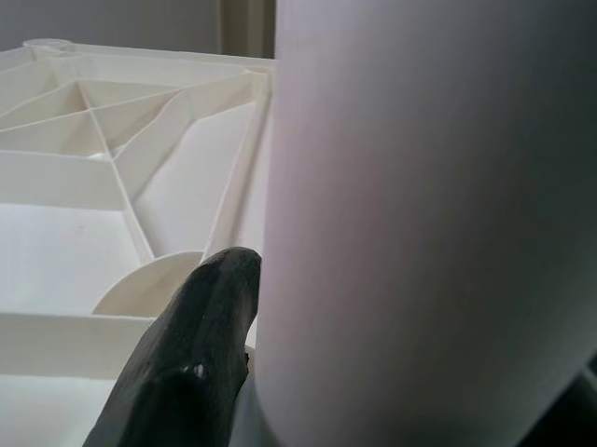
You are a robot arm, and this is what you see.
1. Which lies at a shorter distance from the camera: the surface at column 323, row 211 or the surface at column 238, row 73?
The surface at column 323, row 211
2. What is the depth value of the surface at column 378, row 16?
Approx. 0.045 meters
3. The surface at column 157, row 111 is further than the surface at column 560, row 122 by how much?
Approx. 0.265 meters
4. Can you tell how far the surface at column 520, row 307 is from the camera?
Approx. 0.055 meters
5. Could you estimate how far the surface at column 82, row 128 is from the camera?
Approx. 0.281 meters
